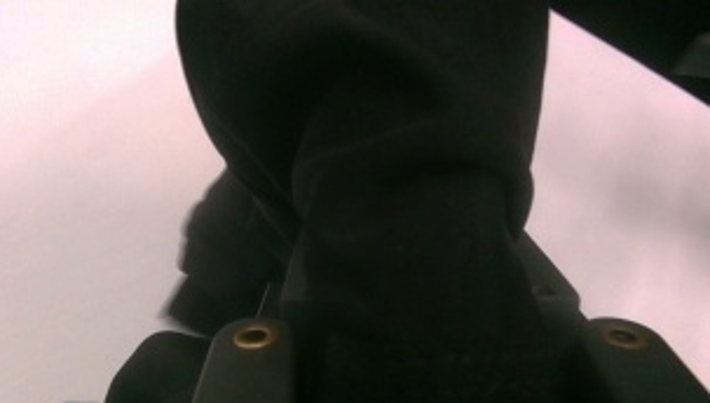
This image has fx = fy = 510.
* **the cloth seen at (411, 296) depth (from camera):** 7 centimetres
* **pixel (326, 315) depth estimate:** 7 centimetres
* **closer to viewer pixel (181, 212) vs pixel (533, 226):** pixel (181, 212)
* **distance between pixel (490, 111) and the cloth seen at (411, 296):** 3 centimetres
